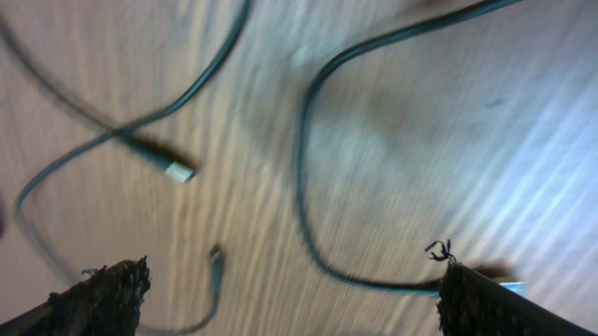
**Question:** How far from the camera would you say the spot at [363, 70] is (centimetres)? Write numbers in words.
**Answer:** Fourteen centimetres

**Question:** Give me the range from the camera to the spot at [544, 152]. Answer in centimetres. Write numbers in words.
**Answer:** Fourteen centimetres

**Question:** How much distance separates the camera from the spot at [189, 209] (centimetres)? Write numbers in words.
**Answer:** Twenty centimetres

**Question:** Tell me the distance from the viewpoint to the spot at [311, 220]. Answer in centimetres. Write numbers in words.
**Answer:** Eighteen centimetres

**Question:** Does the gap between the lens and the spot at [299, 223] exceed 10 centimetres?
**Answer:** Yes

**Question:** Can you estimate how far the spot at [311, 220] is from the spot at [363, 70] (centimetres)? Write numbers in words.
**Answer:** Nine centimetres

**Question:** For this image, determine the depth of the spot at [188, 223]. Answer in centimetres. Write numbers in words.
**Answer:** Twenty centimetres

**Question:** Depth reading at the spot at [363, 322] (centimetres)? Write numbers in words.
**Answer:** Twenty-one centimetres

